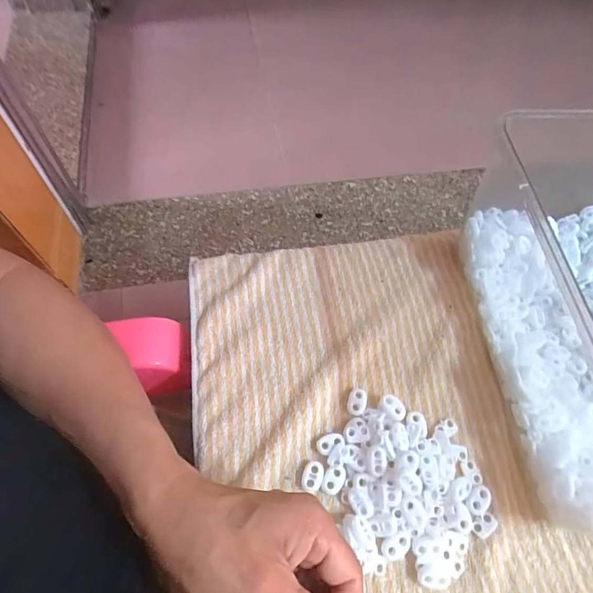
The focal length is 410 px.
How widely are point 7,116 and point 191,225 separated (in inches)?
16.91

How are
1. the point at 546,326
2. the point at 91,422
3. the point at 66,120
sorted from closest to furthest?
the point at 91,422, the point at 546,326, the point at 66,120

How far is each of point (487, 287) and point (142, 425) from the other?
30.6 cm

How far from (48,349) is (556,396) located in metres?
0.382

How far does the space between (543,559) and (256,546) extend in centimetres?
22.4

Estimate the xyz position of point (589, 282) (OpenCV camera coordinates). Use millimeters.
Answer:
(275, -13, 388)

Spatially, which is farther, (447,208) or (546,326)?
(447,208)

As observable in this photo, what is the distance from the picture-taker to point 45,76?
3.773ft

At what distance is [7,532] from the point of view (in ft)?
0.789

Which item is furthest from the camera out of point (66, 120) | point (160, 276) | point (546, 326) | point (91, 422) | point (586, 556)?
point (66, 120)

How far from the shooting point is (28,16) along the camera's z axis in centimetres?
120.8

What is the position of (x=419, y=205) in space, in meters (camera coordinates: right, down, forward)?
(0.338, -0.249, 1.137)

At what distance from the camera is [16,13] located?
118.6 centimetres

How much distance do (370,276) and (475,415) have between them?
0.152 meters

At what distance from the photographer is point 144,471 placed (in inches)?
9.21

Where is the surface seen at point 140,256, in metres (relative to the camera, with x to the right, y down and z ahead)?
(-0.364, -0.094, 0.965)

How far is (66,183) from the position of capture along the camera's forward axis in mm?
879

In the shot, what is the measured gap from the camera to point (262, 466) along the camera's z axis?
310mm

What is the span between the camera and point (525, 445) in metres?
0.316

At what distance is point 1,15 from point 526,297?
4.942ft

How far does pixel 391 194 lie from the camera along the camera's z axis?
1.106 meters

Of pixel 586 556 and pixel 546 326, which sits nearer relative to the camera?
pixel 586 556

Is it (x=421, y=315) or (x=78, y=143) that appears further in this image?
(x=78, y=143)
